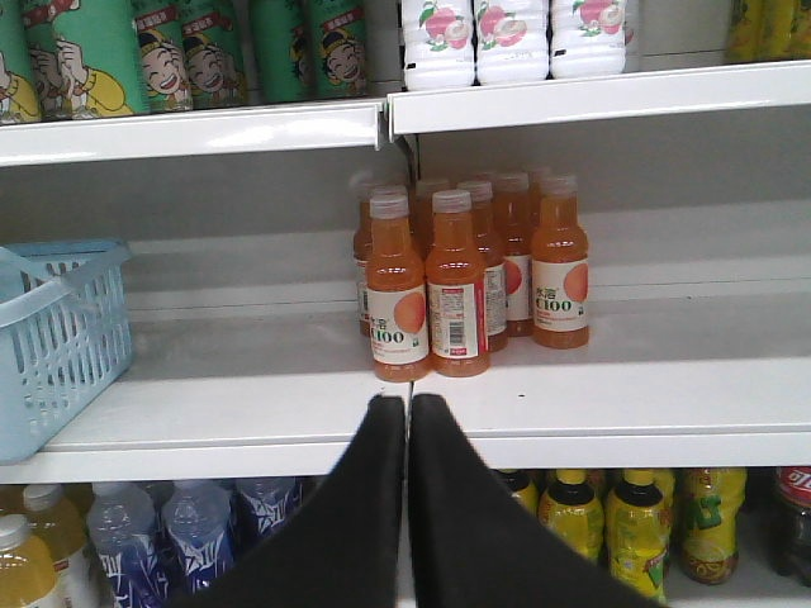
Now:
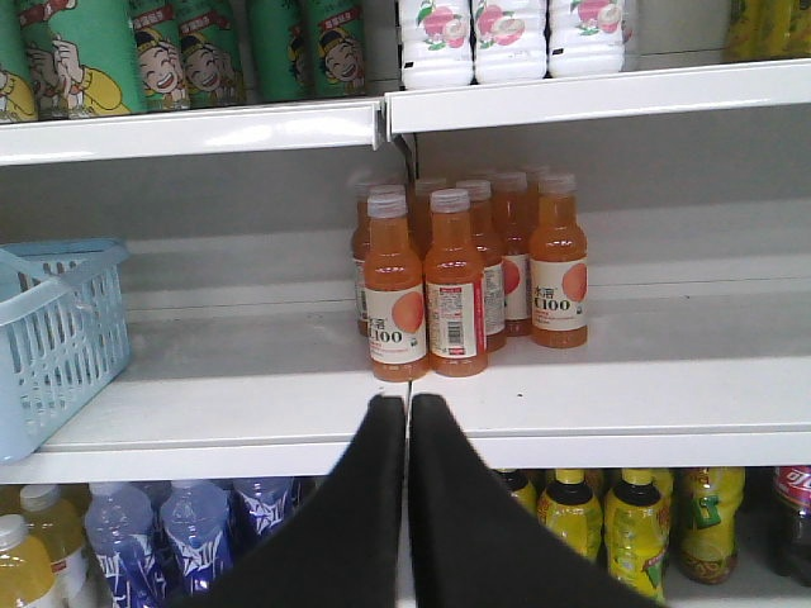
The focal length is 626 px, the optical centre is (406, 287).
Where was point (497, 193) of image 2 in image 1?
[499, 193]
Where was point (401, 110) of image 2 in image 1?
[403, 111]
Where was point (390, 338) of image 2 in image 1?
[392, 339]
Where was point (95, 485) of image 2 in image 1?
[98, 485]
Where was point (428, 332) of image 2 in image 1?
[430, 332]
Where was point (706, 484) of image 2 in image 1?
[707, 484]
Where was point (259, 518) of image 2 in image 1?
[261, 518]
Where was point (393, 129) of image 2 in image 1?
[395, 130]
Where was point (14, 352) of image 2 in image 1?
[18, 352]
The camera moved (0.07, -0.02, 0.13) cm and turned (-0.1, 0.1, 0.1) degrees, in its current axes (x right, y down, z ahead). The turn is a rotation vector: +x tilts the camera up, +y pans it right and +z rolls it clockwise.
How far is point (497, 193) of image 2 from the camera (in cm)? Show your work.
Match in image 1: (499, 193)
Lens distortion: small
Without the rotation = (499, 193) rotated by (0.1, -0.1, -0.1) degrees = (498, 192)
Disparity in x = 498 − 497 = 1 px, too small to triangulate
Estimated depth ≈ 73.5 cm
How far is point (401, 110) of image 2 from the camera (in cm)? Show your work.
Match in image 1: (403, 111)
Lens distortion: small
Without the rotation = (403, 111) rotated by (0.1, -0.1, -0.1) degrees = (402, 110)
Disparity in x = 402 − 401 = 1 px, too small to triangulate
Estimated depth ≈ 46.9 cm
